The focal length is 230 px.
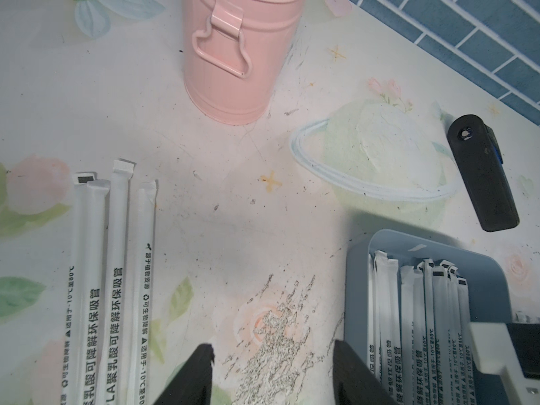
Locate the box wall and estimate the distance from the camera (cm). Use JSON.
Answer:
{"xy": [355, 280], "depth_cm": 21.3}

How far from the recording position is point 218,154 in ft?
0.76

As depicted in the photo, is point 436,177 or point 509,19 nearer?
point 436,177

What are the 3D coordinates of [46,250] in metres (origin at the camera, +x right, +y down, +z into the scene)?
(-0.165, 0.033, 0.167)

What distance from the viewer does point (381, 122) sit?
0.32m

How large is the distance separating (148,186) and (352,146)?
0.23 meters

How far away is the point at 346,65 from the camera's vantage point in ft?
1.08

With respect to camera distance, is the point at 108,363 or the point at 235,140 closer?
the point at 108,363

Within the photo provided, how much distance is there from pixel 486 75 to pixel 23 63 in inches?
26.43

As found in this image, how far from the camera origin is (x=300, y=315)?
209 millimetres

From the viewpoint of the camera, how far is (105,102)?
21.3 cm

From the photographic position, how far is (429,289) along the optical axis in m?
0.25

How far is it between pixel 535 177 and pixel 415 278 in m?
0.38

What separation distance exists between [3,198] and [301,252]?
0.24 metres

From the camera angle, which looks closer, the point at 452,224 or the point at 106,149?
the point at 106,149

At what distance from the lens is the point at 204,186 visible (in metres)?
0.22

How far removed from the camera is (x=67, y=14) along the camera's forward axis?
0.744ft

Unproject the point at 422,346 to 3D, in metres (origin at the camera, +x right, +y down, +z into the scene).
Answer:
(0.158, 0.139, 0.224)
